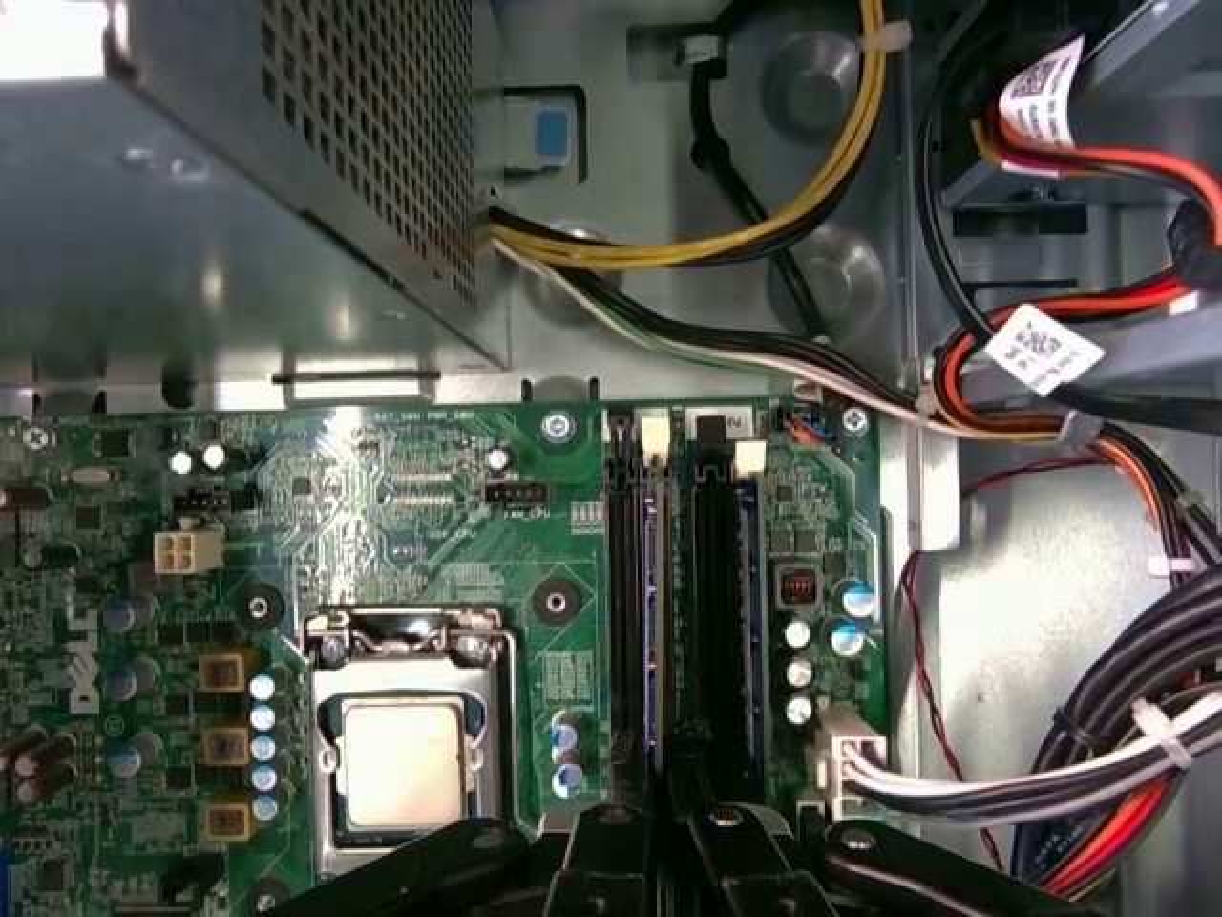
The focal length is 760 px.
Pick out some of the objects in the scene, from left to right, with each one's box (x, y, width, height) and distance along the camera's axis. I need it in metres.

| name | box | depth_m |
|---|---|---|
| green motherboard | [0, 401, 888, 516] | 0.184 |
| white power connector | [153, 529, 70, 46] | 0.180 |
| yellow cable | [493, 0, 393, 269] | 0.145 |
| white power connector | [810, 705, 78, 116] | 0.167 |
| thin red cable | [899, 457, 207, 416] | 0.192 |
| black cable bundle | [1012, 567, 210, 314] | 0.132 |

